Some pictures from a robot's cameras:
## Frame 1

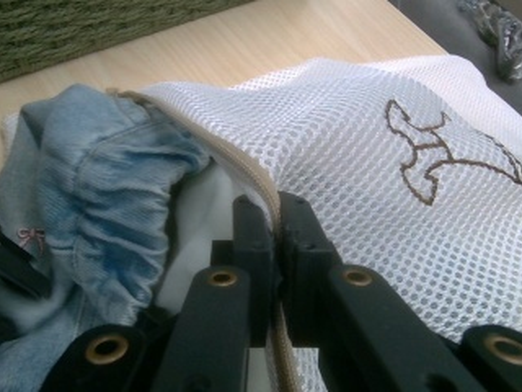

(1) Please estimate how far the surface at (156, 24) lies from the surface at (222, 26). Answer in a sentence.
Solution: distance from the surface at (156, 24) to the surface at (222, 26) is roughly 6.5 centimetres
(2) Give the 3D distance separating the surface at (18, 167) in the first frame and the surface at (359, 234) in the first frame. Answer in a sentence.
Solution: From the surface at (18, 167) in the first frame to the surface at (359, 234) in the first frame it is 18.3 centimetres.
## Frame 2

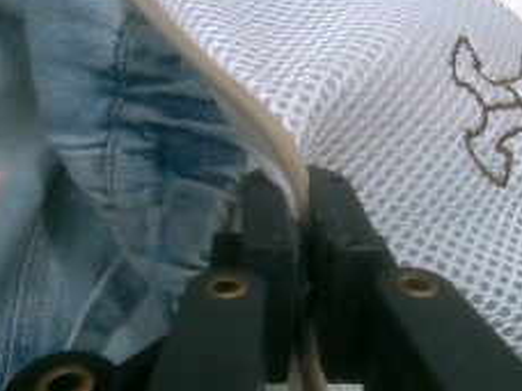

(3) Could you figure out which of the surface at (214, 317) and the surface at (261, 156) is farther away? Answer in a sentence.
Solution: Of the surface at (214, 317) and the surface at (261, 156), the one farther from the camera is the surface at (261, 156).
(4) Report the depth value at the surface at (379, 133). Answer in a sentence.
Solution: Along the camera's viewing axis, the surface at (379, 133) is 15.1 centimetres out.
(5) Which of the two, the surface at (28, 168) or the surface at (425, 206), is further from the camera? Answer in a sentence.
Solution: Between the surface at (28, 168) and the surface at (425, 206), the greater distance from the camera belongs to the surface at (28, 168).
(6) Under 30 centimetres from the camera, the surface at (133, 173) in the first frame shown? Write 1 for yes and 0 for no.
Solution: 1
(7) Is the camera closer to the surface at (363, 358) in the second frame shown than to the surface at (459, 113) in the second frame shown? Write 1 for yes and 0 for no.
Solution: 1
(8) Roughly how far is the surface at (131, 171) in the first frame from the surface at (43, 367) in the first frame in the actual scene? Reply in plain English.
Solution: Straight-line distance, the surface at (131, 171) in the first frame to the surface at (43, 367) in the first frame: 10.2 centimetres.
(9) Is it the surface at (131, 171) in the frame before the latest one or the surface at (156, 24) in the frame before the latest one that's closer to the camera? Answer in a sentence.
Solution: Of the surface at (131, 171) in the frame before the latest one and the surface at (156, 24) in the frame before the latest one, the lower depth value goes to the surface at (131, 171) in the frame before the latest one.
